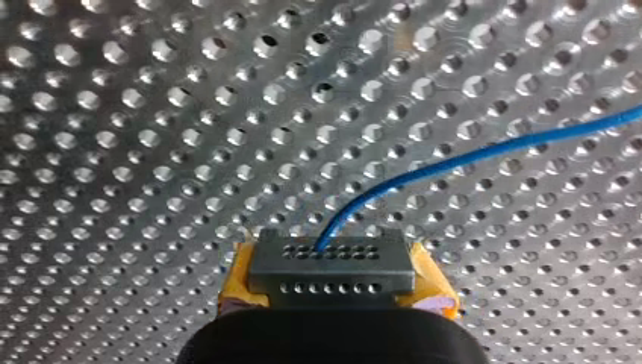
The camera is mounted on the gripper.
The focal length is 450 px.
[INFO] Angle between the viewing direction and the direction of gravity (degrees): 40 degrees
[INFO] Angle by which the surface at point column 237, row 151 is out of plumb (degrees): 90 degrees
